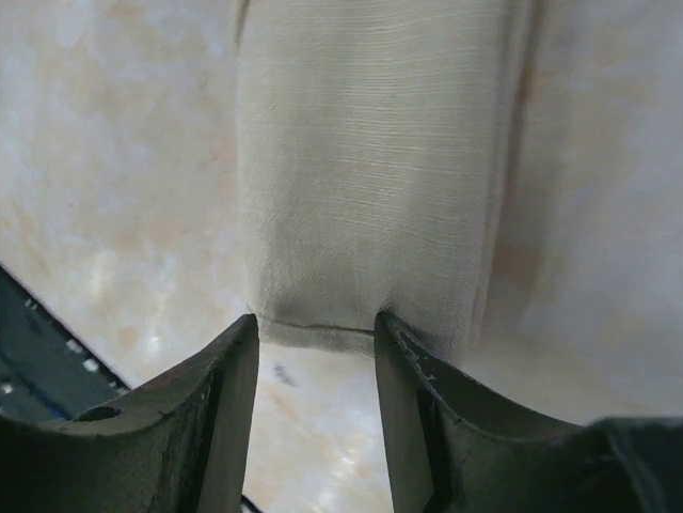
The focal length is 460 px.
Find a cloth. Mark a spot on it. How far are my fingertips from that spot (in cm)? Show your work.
Where the fingertips would meet: at (316, 323), depth ≈ 14.9 cm
Cloth: at (377, 79), depth ≈ 12.9 cm
Forward = object depth − fingertip depth = 12.9 − 14.9 = -2.0 cm
Right of the fingertips ≈ 1.8 cm
Down from the fingertips ≈ -7.1 cm
Distance = √(forward² + right² + down²) = √((-2.0)² + 1.8² + (-7.1)²) = 7.6 cm
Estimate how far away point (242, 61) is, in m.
0.147
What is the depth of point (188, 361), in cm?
10.2
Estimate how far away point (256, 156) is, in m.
0.149
